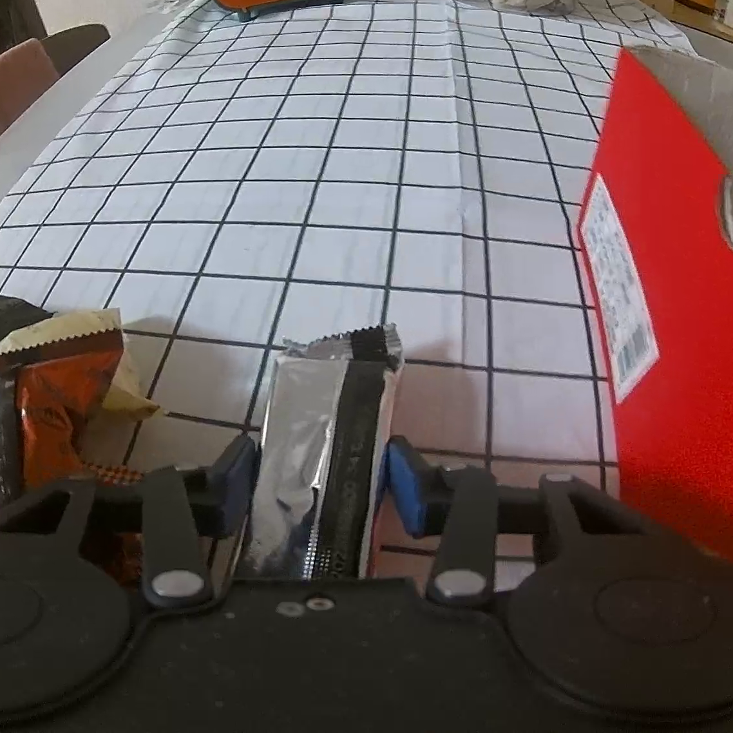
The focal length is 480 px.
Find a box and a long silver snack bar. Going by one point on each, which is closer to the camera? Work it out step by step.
Box: at (712, 231), depth ~ 10.2 cm
Long silver snack bar: at (333, 388), depth ~ 13.9 cm
Comparison: 10.2 < 13.9
Closer: box
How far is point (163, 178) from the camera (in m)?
0.30
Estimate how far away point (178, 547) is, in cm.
6.4
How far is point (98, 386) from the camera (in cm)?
15.5
